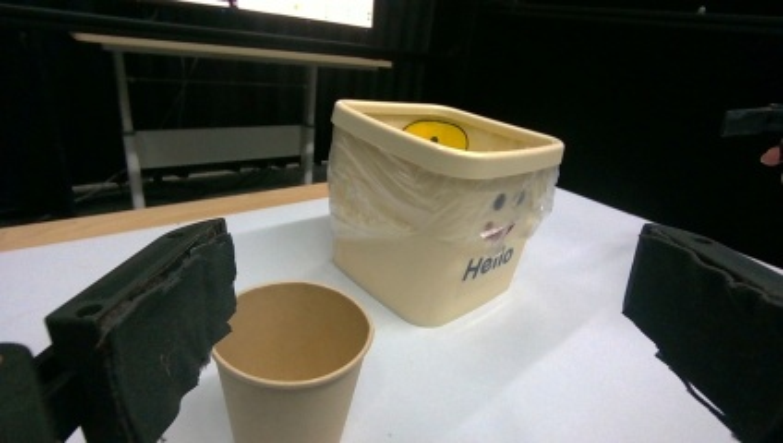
Prompt: Looking at this image, is the cup placed to the right or the left of the bin located at column 442, row 192?
Response: left

Prompt: In the wrist camera image, which vertical direction is the cup from the bin located at column 442, row 192? Reply with down or up.
Response: down

Prompt: With the gripper camera view in mind, would the bin located at column 442, row 192 be narrower than 8 centimeters? Write 1 for yes and 0 for no.
Response: 0

